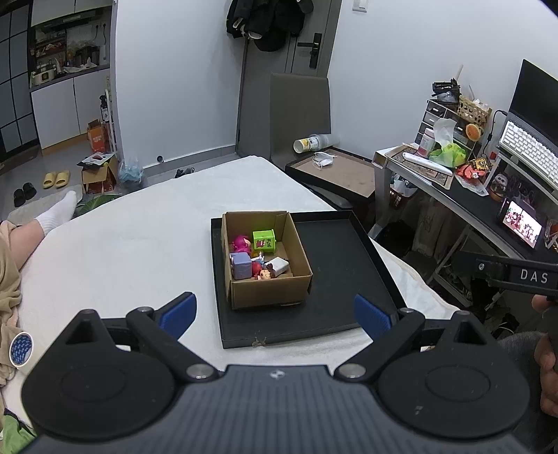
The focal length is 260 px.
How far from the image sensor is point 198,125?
1722mm

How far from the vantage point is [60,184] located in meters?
1.420

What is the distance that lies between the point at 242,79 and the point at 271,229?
5.148ft

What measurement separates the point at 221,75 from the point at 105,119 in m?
0.910

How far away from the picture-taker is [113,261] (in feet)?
1.841

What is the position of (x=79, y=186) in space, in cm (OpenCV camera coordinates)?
(-139.2, -32.7, 142.6)

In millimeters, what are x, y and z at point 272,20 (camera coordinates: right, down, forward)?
(-25, -1188, 1099)

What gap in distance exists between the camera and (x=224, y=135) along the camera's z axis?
1929 mm

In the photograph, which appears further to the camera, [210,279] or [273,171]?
[273,171]

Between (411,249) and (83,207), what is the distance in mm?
1849

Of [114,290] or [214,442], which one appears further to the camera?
[114,290]

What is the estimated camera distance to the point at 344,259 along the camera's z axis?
26.05 inches

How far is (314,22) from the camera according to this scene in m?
1.061

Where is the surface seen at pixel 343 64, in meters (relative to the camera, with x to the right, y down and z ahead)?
(0.334, -0.839, 1.069)

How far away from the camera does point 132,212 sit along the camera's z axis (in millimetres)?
700

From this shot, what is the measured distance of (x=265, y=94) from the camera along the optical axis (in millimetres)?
1578

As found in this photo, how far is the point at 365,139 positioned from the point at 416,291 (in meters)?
0.843

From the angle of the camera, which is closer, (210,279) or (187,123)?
(210,279)

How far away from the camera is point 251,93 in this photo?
65.85 inches

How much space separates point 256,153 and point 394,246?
1246 millimetres

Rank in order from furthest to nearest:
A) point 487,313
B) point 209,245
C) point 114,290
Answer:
point 487,313
point 209,245
point 114,290

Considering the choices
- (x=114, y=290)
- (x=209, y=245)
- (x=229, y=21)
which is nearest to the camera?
(x=114, y=290)

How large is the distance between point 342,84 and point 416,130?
445mm
